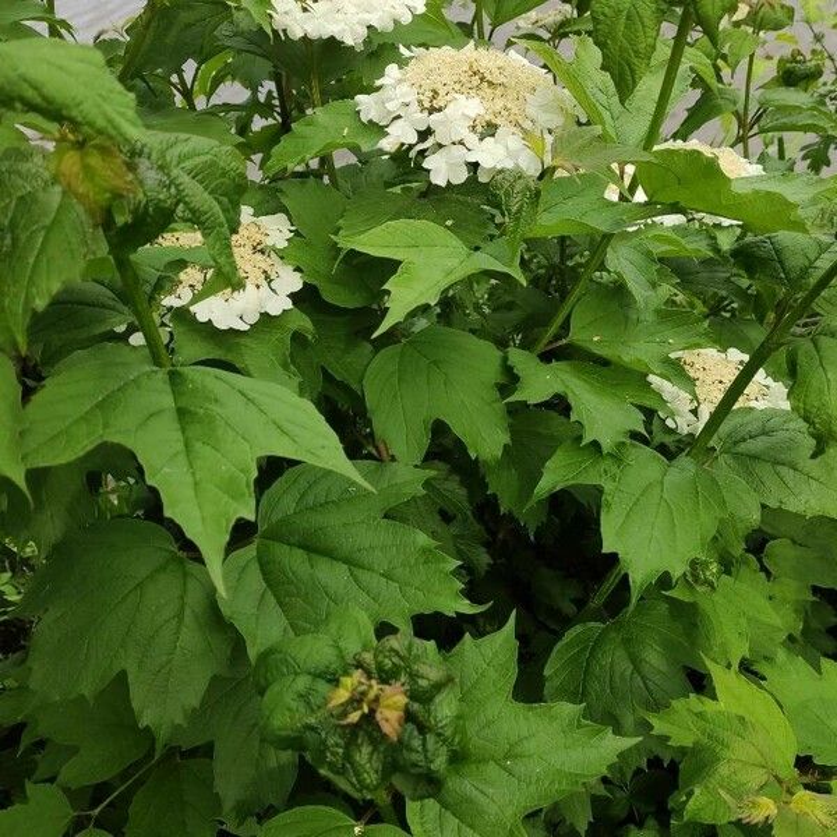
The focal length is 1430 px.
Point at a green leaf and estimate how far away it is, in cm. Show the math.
Position in the image: (177, 434)
Edges: (32, 401), (353, 473)
Size in pixels = √((353 - 32)² + (473 - 401)²) = 329 px
Physical size ≈ 10.0 cm
Depth = focal length × physical size / size in pixels = 1430 × 10.0 / 329 = 43.5 cm
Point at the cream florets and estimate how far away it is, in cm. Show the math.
Position in the image: (468, 110)
Edges: (356, 102), (571, 119)
Size in pixels = √((571 - 356)² + (119 - 102)²) = 216 px
Physical size ≈ 8.4 cm
Depth = focal length × physical size / size in pixels = 1430 × 8.4 / 216 = 55.6 cm
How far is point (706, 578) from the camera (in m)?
0.58
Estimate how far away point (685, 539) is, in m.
0.53
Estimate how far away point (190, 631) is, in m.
0.48
